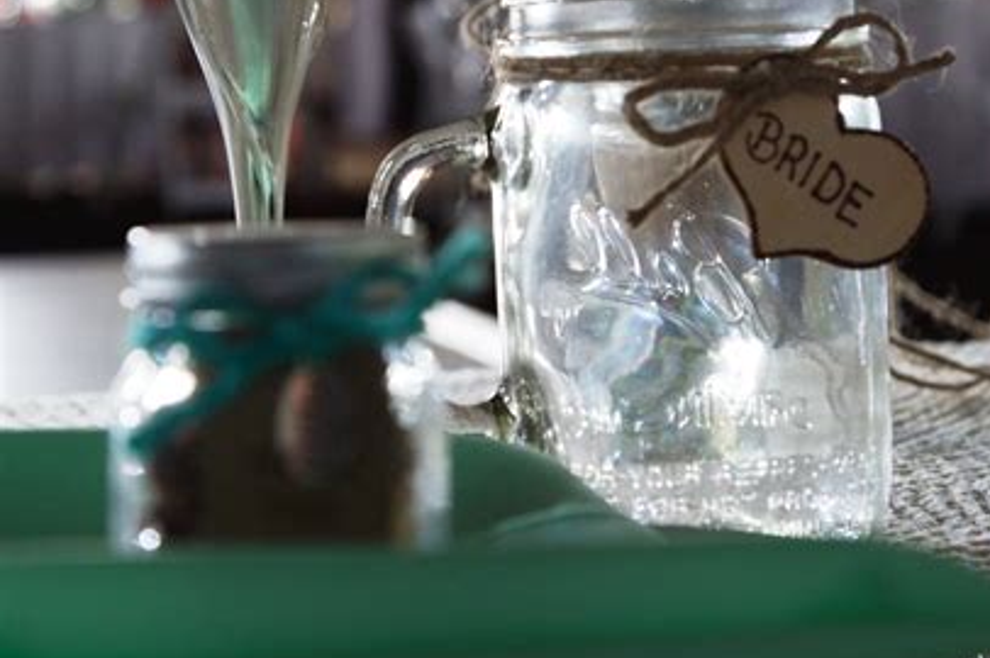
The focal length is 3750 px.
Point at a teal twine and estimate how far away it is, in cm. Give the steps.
Pixel: (296, 332)
Edges: (125, 439), (486, 254)
Apparent size = √((486 - 125)² + (439 - 254)²) = 406 px
Physical size ≈ 6.8 cm
Distance from the camera = focal length · physical size / apparent size = 3750 · 6.8 / 406 = 62.8 cm
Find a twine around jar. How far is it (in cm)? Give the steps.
Pixel: (727, 86)
Edges: (498, 76), (952, 57)
Apparent size = √((952 - 498)² + (76 - 57)²) = 454 px
Physical size ≈ 9.6 cm
Distance from the camera = focal length · physical size / apparent size = 3750 · 9.6 / 454 = 79.3 cm
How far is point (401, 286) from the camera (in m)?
0.634
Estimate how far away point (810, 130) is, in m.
0.798
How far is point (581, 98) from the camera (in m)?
0.826
